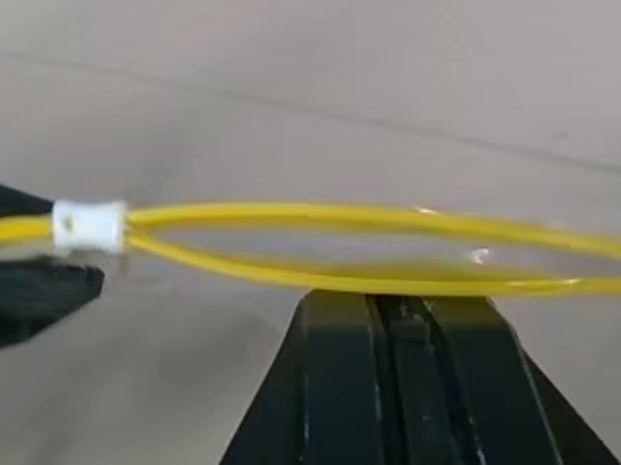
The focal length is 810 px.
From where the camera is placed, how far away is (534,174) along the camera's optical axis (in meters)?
0.258

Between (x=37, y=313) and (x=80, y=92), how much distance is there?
0.299 meters

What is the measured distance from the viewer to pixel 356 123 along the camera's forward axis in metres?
0.304

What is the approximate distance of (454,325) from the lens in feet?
0.241

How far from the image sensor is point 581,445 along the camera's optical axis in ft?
0.215

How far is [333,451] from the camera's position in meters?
0.063

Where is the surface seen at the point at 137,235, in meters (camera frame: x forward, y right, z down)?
(0.107, -0.023, 0.000)

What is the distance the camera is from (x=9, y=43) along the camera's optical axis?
0.459 meters

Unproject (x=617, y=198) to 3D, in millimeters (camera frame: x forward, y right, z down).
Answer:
(240, 91, -10)

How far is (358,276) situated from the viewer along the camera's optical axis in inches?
3.38

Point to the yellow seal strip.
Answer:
(472, 249)

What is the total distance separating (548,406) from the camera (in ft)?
0.222

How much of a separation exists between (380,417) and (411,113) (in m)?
0.241
